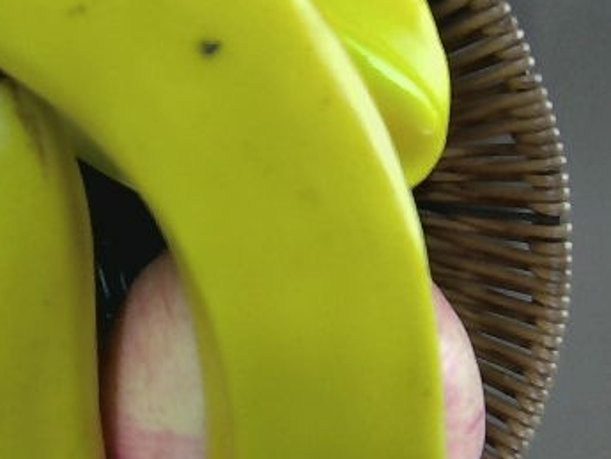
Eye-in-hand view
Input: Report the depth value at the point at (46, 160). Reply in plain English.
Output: It's 123mm away.
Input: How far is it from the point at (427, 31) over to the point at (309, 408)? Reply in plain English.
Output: Somewhere around 88mm.
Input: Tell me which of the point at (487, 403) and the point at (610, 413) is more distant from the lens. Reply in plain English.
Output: That would be the point at (610, 413).
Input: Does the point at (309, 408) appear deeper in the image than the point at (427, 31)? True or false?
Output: false
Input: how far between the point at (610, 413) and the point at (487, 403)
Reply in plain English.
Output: Estimated: 71mm.
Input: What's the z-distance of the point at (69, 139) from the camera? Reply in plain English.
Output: It's roughly 128mm from the lens.
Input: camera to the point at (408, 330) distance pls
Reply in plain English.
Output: Somewhere near 117mm.
